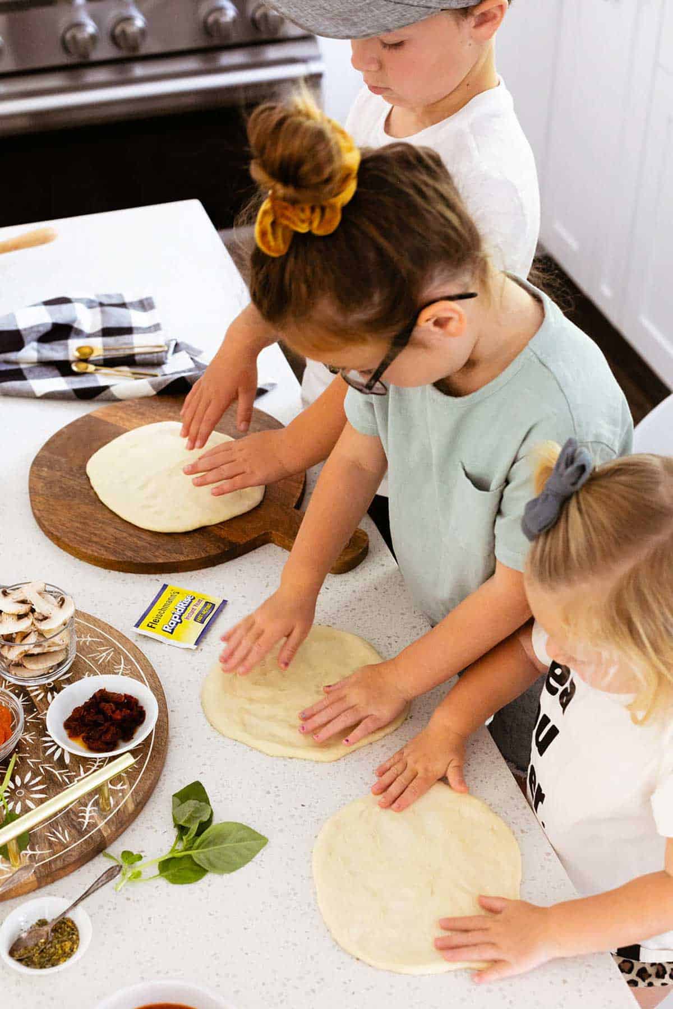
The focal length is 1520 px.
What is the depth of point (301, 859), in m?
1.312
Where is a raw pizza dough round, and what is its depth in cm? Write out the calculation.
Position in the image: (287, 695)
Edges: (211, 721), (381, 659)
Apparent span = √((381 − 211)² + (721 − 659)²) = 181 px
Real span ≈ 17.3 cm
Distance = focal length × real span ÷ apparent span = 1520 × 17.3 ÷ 181 = 145.3 cm
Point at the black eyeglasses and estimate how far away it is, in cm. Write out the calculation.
Position in the image: (391, 352)
Edges: (351, 388), (475, 291)
Apparent span = √((475 − 351)² + (388 − 291)²) = 157 px
Real span ≈ 13.5 cm
Distance = focal length × real span ÷ apparent span = 1520 × 13.5 ÷ 157 = 130.7 cm
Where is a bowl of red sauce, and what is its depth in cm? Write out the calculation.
Position in the image: (102, 716)
Edges: (46, 726), (157, 706)
Apparent span = √((157 − 46)² + (726 − 706)²) = 113 px
Real span ≈ 10.3 cm
Distance = focal length × real span ÷ apparent span = 1520 × 10.3 ÷ 113 = 138.5 cm
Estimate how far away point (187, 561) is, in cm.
159.3
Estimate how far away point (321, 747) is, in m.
1.410
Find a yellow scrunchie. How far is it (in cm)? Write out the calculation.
Position in the image: (307, 213)
Edges: (261, 249), (359, 156)
Apparent span = √((359 − 261)² + (249 − 156)²) = 135 px
Real span ≈ 10.7 cm
Distance = focal length × real span ÷ apparent span = 1520 × 10.7 ÷ 135 = 120.5 cm
